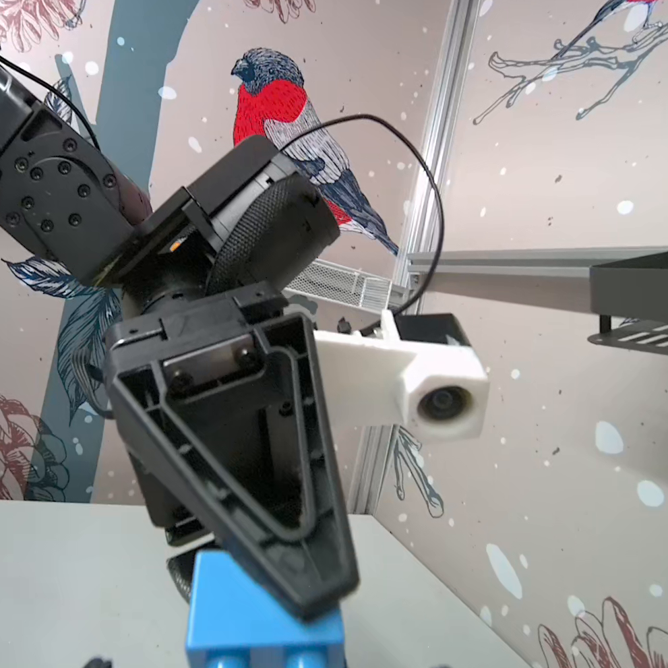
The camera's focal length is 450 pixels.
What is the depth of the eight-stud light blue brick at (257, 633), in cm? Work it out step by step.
Physical span: about 3.2 cm
Edge pixels: (187, 633), (343, 633)
Span in the image = 343 - 187 = 156 px
Distance from the camera = focal length * physical span / span in the image = 450 * 3.2 / 156 = 9.2 cm
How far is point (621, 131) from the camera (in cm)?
56.1
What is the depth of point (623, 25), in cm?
58.3
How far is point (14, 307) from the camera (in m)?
0.621
